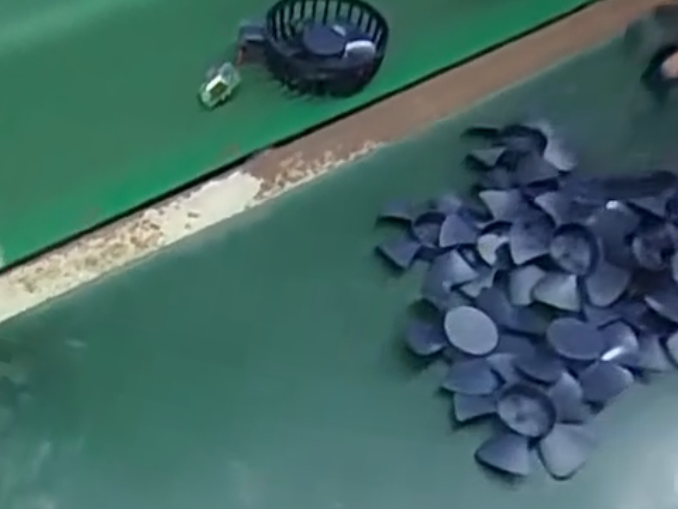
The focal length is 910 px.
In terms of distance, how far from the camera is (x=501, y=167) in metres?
0.61

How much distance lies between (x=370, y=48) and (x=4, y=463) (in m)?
0.38

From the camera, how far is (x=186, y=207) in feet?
1.83

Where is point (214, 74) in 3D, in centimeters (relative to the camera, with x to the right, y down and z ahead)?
(-8.7, -12.4, 62.7)

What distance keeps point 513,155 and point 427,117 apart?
0.222 feet

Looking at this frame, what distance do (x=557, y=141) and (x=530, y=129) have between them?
0.02m

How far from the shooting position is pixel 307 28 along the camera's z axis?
665 mm

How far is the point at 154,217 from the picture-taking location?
0.55 metres

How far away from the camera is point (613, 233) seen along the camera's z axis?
0.58 meters

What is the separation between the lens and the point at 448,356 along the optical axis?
507mm

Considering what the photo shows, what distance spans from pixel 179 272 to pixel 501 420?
191 mm

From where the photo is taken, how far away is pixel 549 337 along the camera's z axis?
52.1 centimetres

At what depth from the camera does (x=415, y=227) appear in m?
0.56

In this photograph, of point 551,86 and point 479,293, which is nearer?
point 479,293

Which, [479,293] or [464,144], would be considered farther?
[464,144]

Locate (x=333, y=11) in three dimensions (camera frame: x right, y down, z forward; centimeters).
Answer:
(-0.6, -18.0, 68.9)

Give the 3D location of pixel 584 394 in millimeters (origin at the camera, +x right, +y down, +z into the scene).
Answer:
(130, 75, 502)

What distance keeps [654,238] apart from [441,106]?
0.17 meters

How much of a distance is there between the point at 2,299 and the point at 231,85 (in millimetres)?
224

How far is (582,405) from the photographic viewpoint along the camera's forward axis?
49.8 cm
